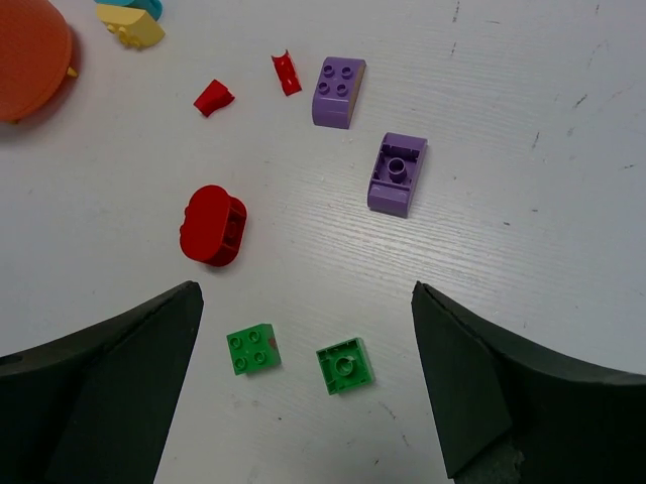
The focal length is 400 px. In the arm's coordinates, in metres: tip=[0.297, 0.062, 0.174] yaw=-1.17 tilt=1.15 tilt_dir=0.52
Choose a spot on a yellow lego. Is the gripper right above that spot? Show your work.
Yellow lego: at (137, 30)
Where the gripper would land: (366, 320)
Error right in the picture ≈ -0.220 m
Error up in the picture ≈ 0.283 m
Picture right, in the arm's axes = (cos(yaw), sin(yaw)) = (cos(-1.17), sin(-1.17)) = (0.390, -0.921)
Picture up, in the arm's axes = (-sin(yaw), cos(yaw)) = (0.921, 0.390)
Move = error right · picture right + error up · picture up = -0.220 · (0.390, -0.921) + 0.283 · (0.921, 0.390) = (0.175, 0.313) m
Goal = tip + move = (0.297, 0.062) + (0.175, 0.313) = (0.472, 0.375) m
Distance to move = √(0.175² + 0.313²) = 0.359 m
Lined up (within 0.02 m)? 0.359 ≥ 0.02, so no
